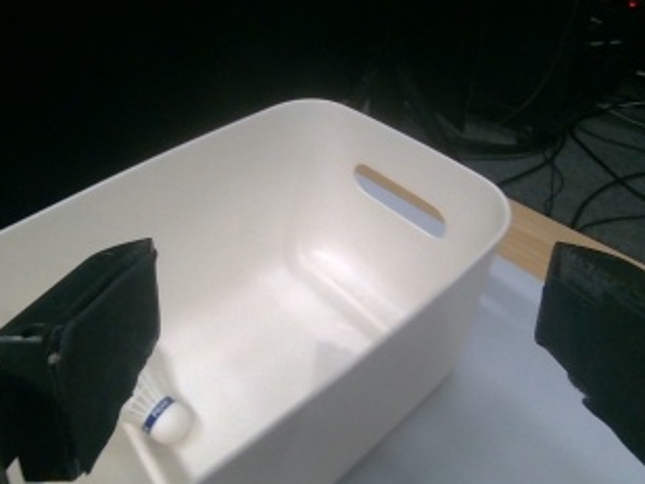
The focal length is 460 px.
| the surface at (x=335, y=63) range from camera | 141.7 centimetres |
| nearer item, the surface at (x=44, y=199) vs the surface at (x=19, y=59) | the surface at (x=19, y=59) |
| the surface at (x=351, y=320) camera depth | 36.0 centimetres |
